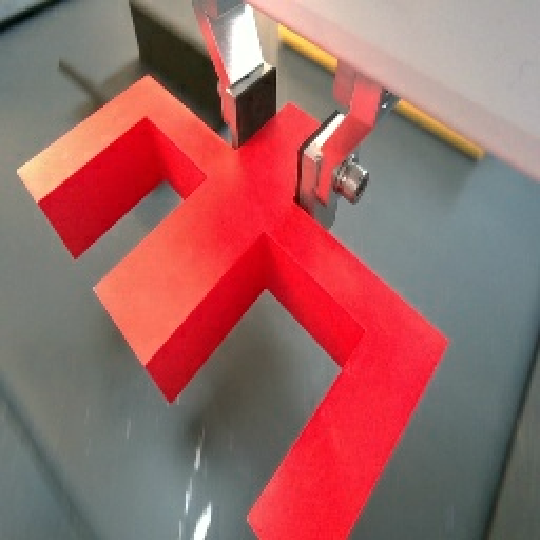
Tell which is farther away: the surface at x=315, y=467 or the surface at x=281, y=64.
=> I think the surface at x=281, y=64.
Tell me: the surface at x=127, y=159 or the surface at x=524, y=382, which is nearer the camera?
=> It looks like the surface at x=127, y=159 is nearer.
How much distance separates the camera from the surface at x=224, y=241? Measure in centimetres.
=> The surface at x=224, y=241 sits about 12.5 cm away.
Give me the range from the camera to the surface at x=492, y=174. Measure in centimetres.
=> Roughly 29.5 cm from the viewpoint.
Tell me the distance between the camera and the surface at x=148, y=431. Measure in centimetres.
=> The surface at x=148, y=431 sits about 19.2 cm away.
